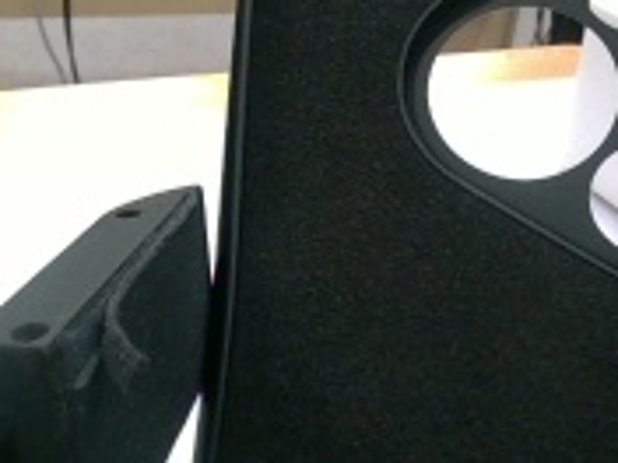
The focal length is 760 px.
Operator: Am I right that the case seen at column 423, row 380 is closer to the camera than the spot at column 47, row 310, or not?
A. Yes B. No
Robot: B
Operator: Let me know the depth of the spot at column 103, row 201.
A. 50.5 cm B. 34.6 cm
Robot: B
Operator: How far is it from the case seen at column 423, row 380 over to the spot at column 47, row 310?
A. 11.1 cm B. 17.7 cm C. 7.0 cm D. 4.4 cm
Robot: D
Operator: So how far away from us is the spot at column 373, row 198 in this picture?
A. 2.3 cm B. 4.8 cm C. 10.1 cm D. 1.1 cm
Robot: C
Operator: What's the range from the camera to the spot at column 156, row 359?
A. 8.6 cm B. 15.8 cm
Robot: A
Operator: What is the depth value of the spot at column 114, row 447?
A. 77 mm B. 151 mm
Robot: A
